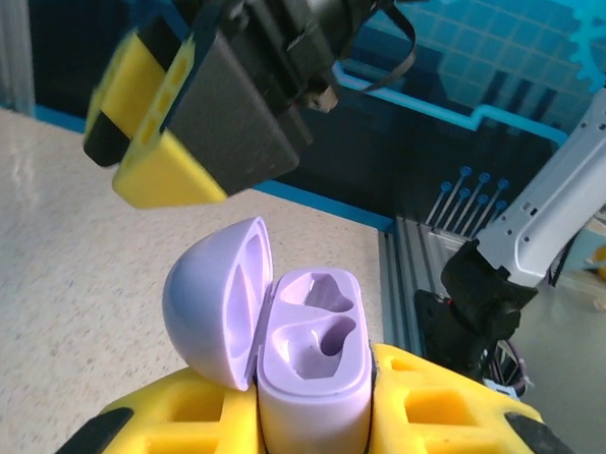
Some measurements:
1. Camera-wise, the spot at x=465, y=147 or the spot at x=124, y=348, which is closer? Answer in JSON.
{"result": "spot at x=124, y=348"}
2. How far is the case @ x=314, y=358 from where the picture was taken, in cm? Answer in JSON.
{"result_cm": 7.5}
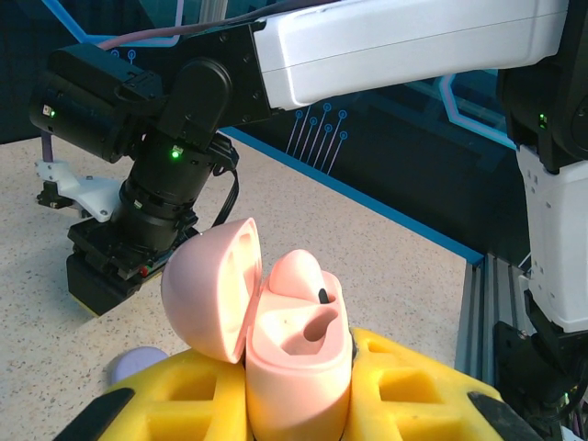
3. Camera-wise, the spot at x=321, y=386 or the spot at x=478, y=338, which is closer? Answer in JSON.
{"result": "spot at x=321, y=386"}
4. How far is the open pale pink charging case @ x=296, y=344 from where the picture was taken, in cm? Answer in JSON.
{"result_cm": 7.2}
